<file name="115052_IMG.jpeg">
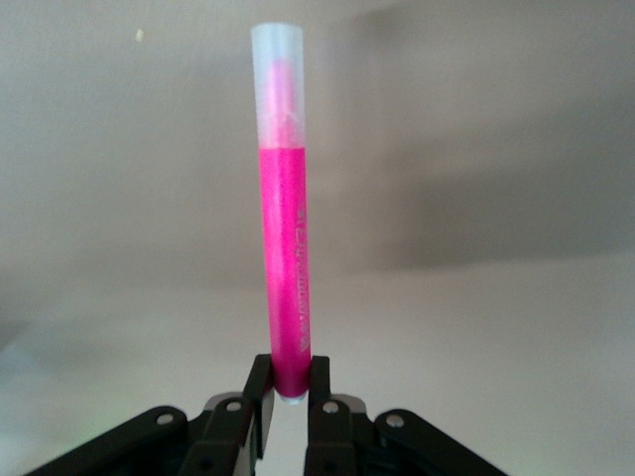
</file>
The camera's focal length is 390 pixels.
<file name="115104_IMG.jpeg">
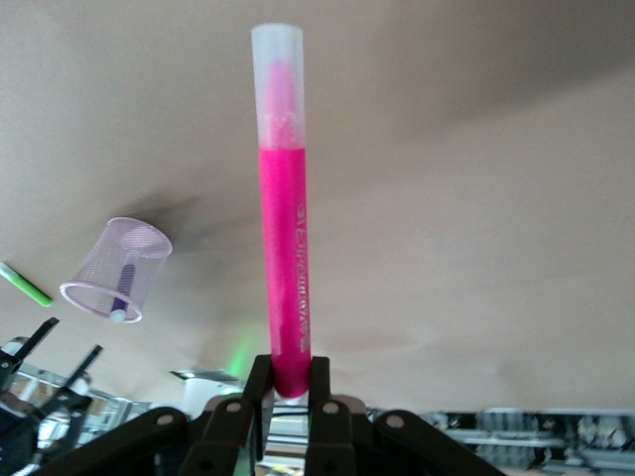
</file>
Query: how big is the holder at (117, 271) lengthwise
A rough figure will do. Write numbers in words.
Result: thirteen centimetres
